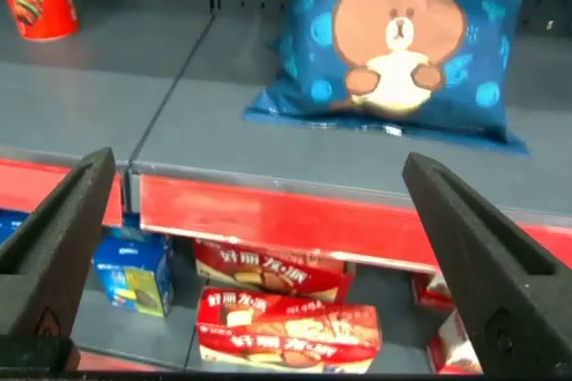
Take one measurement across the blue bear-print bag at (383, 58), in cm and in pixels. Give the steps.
Actual span: about 15.7 cm
Endpoints: (280, 58), (507, 58)
Apparent span = 507 - 280 = 227 px
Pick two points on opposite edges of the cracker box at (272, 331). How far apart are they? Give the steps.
Actual span: about 23.4 cm
Endpoints: (196, 322), (381, 344)
Apparent span = sqrt((381 - 196)^2 + (344 - 322)^2) = 186 px
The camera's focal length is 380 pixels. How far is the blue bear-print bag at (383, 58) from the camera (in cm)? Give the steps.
Depth = focal length * actual span / apparent span = 380 * 15.7 / 227 = 26.3 cm
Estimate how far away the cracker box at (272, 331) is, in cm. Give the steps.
Depth = focal length * actual span / apparent span = 380 * 23.4 / 186 = 47.8 cm
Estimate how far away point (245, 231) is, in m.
0.264
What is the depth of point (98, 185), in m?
0.109
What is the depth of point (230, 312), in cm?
49.8
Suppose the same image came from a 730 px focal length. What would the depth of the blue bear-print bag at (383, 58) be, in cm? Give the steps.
Depth = focal length * actual span / apparent span = 730 * 15.7 / 227 = 50.5 cm
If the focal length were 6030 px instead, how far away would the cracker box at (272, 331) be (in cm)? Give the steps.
Depth = focal length * actual span / apparent span = 6030 * 23.4 / 186 = 758.6 cm
